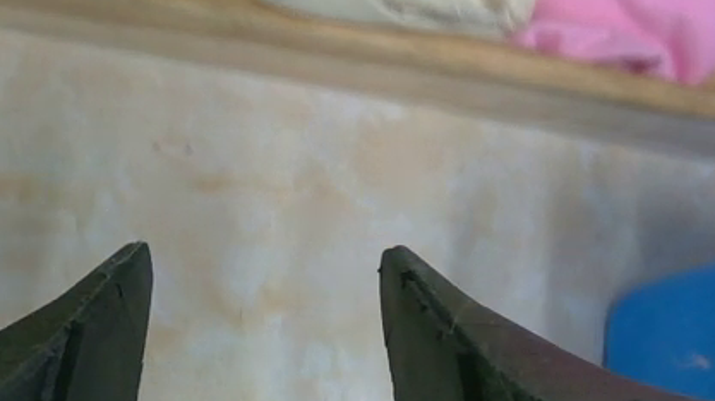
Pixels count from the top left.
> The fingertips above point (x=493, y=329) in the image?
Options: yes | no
yes
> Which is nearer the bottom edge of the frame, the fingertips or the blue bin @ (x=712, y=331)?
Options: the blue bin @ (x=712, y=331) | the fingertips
the blue bin @ (x=712, y=331)
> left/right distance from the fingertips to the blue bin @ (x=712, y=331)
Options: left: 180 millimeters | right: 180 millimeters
right: 180 millimeters
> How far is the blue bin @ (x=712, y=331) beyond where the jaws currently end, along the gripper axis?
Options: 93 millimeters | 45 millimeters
45 millimeters
